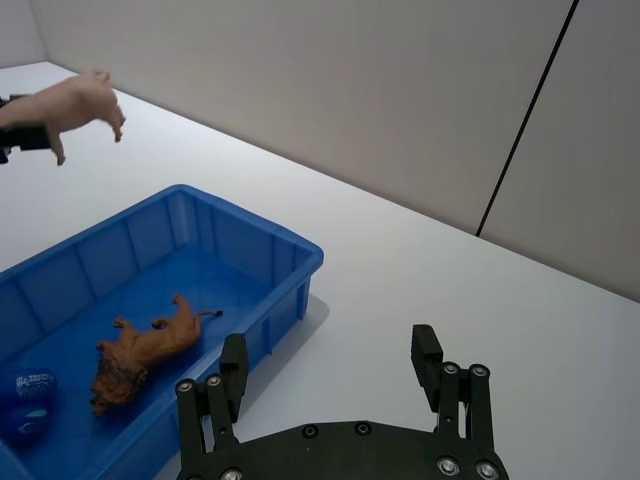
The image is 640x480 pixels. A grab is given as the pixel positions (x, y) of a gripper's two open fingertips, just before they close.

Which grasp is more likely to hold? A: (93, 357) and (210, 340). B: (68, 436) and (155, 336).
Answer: A

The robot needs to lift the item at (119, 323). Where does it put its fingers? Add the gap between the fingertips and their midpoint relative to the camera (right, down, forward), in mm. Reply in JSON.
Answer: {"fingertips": [[110, 325], [174, 379]], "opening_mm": 81, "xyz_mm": [-142, 89, 314]}

